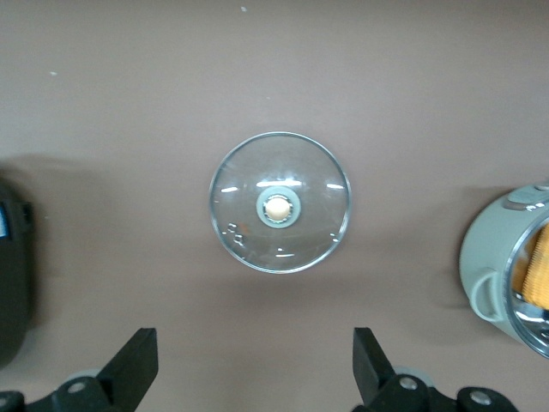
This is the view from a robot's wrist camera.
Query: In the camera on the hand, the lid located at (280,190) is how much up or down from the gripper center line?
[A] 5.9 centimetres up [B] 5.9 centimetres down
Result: A
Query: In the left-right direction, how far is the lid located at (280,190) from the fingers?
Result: 1.6 centimetres right.
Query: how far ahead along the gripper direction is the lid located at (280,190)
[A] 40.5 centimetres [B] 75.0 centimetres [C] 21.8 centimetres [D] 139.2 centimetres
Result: A
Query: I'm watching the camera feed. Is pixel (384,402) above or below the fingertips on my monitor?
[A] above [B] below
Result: B
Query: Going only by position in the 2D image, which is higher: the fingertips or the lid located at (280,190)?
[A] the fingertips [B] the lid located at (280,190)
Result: B
